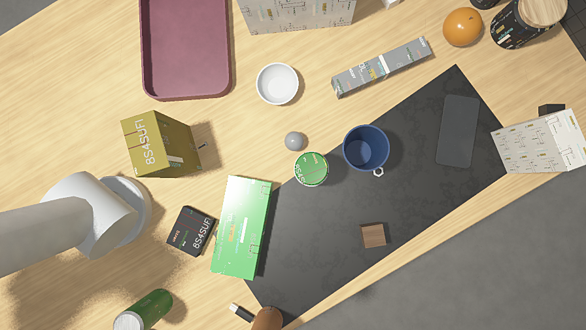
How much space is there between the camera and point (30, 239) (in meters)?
0.477

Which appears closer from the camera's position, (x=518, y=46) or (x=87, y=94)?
(x=518, y=46)

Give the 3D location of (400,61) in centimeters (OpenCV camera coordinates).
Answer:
(20.5, -19.6, 67.9)

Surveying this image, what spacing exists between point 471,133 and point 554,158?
0.166m

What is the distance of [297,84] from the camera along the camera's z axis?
0.697m

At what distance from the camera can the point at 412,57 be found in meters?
0.678

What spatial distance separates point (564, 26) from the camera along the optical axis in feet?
2.305

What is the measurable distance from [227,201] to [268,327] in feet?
0.766

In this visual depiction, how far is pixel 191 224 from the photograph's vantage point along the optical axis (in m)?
0.702

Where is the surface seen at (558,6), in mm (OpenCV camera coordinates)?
(447, -266, 602)

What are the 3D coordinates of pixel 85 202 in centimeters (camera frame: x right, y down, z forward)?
(-34.6, 6.3, 59.6)

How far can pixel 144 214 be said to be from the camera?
703 mm

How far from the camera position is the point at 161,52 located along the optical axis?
747mm

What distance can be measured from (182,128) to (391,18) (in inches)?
18.66

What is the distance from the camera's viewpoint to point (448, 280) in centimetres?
133.3

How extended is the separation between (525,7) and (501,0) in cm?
13.1

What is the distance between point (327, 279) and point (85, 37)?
71.6 centimetres

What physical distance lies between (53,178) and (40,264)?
7.07 inches

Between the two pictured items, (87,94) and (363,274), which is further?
(87,94)

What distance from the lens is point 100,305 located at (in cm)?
73.3

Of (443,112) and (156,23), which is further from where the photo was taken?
(156,23)
